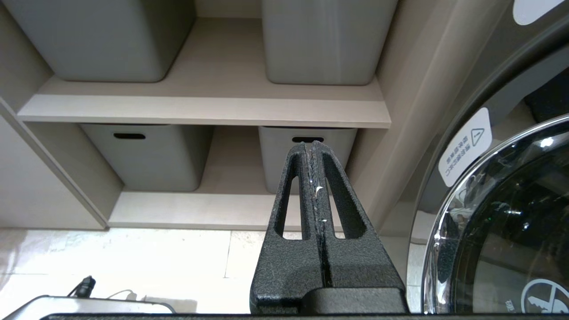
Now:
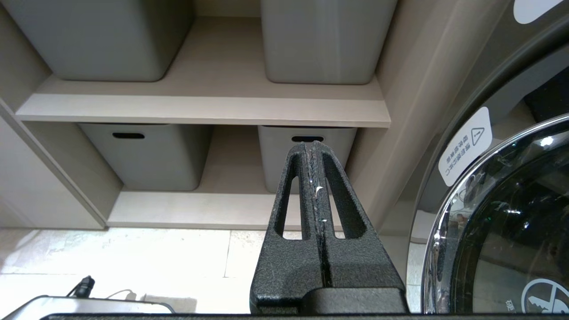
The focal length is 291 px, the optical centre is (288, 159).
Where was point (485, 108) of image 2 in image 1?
[485, 109]
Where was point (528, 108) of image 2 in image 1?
[528, 109]
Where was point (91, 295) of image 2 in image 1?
[92, 295]
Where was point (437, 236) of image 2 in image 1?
[437, 237]
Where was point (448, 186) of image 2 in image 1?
[448, 186]
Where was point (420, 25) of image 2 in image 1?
[420, 26]
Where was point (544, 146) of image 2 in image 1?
[544, 147]
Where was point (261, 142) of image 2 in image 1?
[262, 142]
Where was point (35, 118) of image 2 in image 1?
[37, 118]
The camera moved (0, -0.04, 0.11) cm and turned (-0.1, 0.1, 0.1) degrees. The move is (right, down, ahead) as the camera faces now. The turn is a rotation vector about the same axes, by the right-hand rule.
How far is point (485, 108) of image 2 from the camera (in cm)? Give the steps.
Match in image 1: (485, 109)
Lens distortion: small
Without the rotation = (485, 109) rotated by (0.1, -0.1, -0.1) degrees = (484, 108)
Disparity in x = 484 − 485 = -1 px, too small to triangulate
Estimated depth ≈ 29.6 cm
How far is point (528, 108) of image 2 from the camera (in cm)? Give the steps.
Match in image 1: (528, 109)
Lens distortion: small
Without the rotation = (528, 109) rotated by (0.1, -0.1, -0.1) degrees = (527, 108)
Disparity in x = 527 − 528 = -1 px, too small to triangulate
Estimated depth ≈ 24.6 cm
